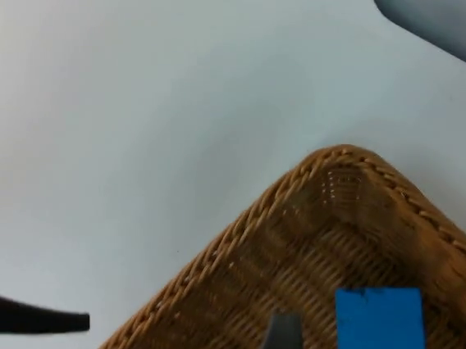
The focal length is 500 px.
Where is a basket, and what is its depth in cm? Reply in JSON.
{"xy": [341, 221], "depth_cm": 36.6}
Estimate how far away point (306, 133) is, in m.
0.397
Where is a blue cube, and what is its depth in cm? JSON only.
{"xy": [380, 319], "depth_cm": 29.7}
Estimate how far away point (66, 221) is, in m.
0.418
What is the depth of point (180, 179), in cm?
40.8
